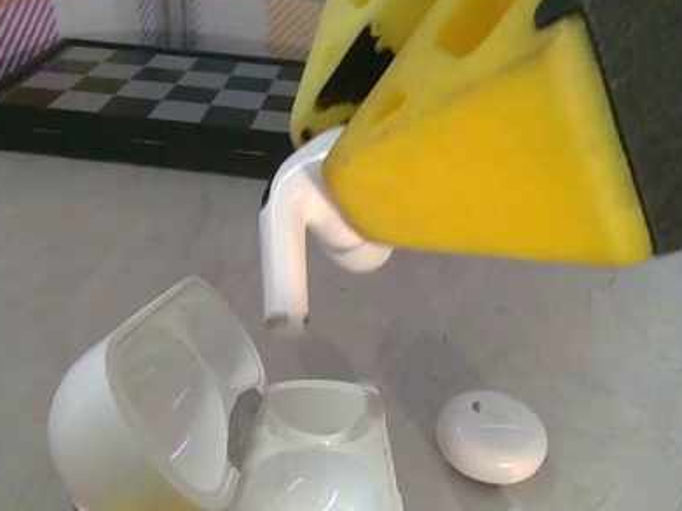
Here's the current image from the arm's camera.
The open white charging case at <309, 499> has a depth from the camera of 7.0 cm.
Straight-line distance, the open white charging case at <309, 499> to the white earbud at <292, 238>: 3.9 cm.
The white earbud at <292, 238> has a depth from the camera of 9.6 cm.
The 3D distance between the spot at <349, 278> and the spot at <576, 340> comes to 13.9 cm.
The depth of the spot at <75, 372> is 6.5 cm.
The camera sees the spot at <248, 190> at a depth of 52.4 cm.
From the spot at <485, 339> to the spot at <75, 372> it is 34.6 cm.
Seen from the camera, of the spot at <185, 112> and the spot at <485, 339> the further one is the spot at <185, 112>.
